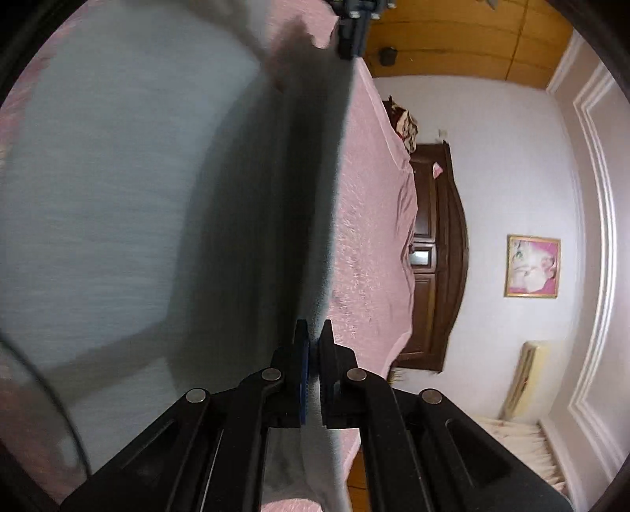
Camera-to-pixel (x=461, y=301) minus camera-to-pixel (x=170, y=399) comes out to 190cm.
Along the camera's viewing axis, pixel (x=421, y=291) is 210cm out.
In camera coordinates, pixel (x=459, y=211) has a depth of 200cm.
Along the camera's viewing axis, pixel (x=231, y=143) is 16cm out.
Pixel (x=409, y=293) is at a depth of 179cm.
